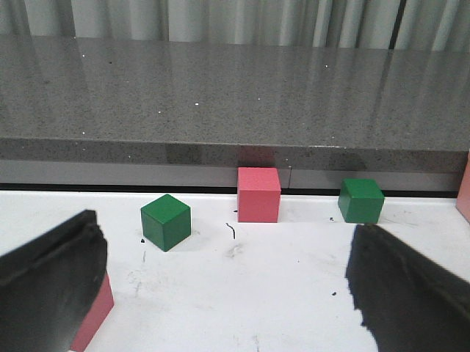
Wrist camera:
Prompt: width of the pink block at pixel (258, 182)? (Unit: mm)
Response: That'd be about 59mm.

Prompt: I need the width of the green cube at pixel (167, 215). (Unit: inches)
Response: About 2.9in, judging by the image.

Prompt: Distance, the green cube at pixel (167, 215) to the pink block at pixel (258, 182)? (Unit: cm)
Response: Somewhere around 13.8cm.

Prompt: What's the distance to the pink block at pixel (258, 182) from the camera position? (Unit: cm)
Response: Depth: 51.7cm.

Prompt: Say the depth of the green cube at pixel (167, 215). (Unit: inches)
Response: The green cube at pixel (167, 215) sits about 18.3in away.

